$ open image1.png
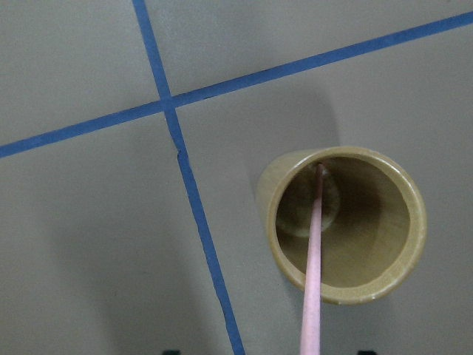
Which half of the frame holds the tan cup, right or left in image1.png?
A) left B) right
B) right
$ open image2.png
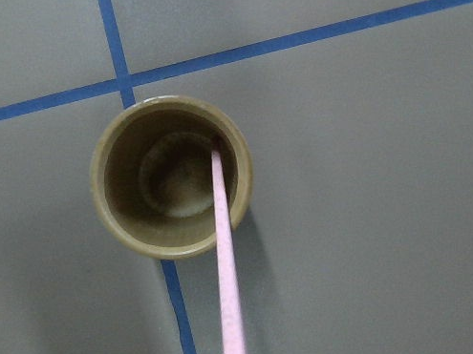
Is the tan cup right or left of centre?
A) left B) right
A) left
